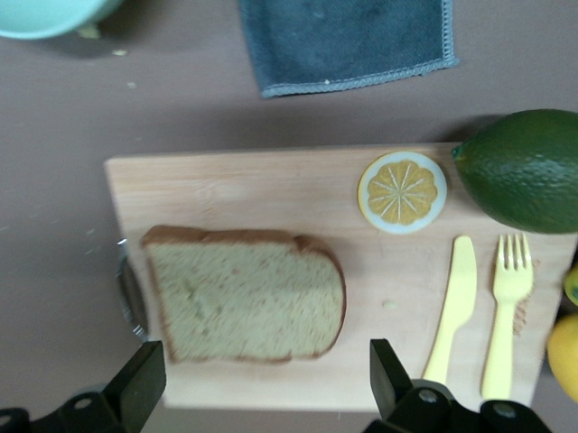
Operator: Depth reading at the surface at (x=225, y=330) (cm)? Just the number.
Robot: 27.4
Operator: Depth reading at the surface at (x=470, y=382) (cm)? Just the number.
Robot: 29.6
Operator: Depth reading at the surface at (x=564, y=252) (cm)? Just the number.
Robot: 24.7
